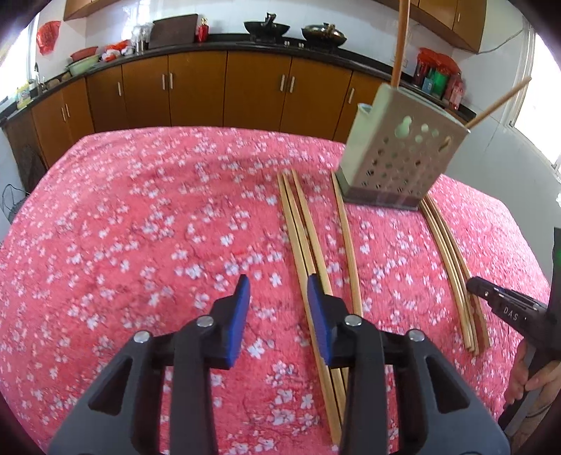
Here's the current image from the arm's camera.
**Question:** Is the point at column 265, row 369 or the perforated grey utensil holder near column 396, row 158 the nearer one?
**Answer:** The nearer one is the point at column 265, row 369.

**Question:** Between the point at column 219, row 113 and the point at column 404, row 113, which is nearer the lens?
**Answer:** The point at column 404, row 113, by the look of it.

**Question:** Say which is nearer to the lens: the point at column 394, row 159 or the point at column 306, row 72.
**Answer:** The point at column 394, row 159 sits closer.

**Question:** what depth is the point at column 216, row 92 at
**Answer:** I'd say 109.1 cm.

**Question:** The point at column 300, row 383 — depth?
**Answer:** The point at column 300, row 383 sits about 11.4 cm away.

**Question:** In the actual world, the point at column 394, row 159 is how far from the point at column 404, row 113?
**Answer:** I'd say 5.5 cm.

